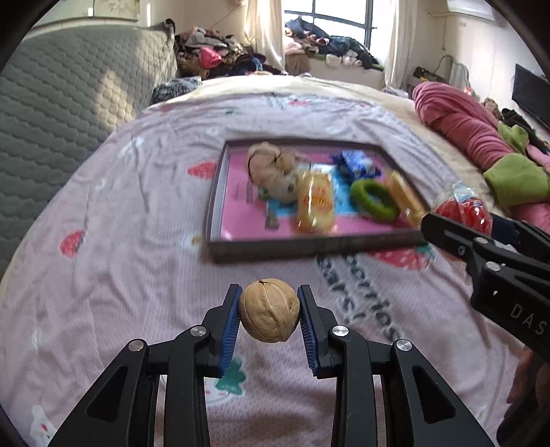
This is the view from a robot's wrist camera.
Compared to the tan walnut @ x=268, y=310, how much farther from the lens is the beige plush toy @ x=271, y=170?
16.7 cm.
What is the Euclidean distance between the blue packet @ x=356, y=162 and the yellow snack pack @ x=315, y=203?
14.8 cm.
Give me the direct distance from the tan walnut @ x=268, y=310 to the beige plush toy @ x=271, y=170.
20.4 cm.
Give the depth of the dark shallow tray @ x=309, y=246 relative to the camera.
21.9 cm.
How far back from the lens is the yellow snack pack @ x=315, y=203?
23.5 cm.
